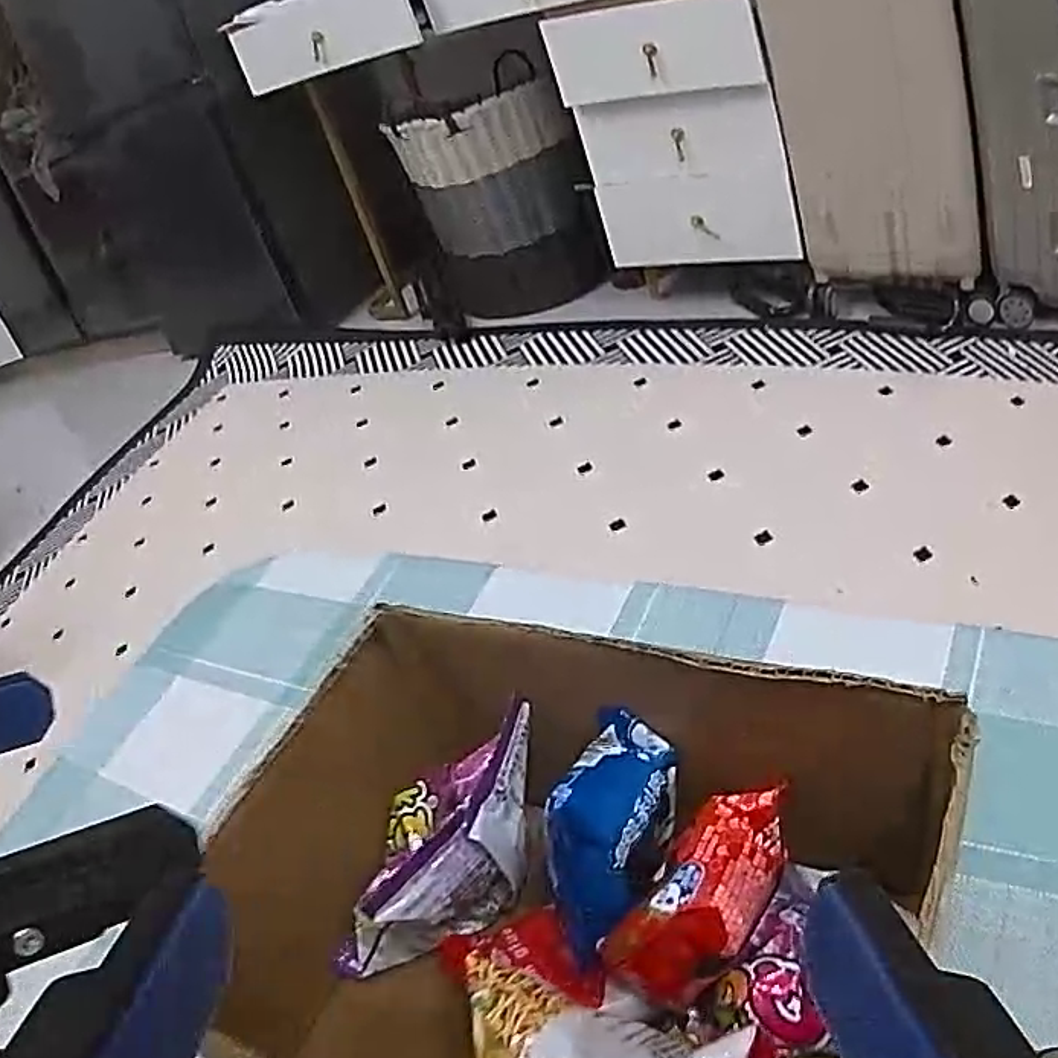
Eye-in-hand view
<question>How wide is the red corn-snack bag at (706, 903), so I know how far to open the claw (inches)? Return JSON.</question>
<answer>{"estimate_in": 1.2}</answer>
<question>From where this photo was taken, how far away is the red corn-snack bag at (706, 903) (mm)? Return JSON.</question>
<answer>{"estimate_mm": 249}</answer>
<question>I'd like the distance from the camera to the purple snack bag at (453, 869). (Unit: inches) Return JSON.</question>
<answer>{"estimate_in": 12.6}</answer>
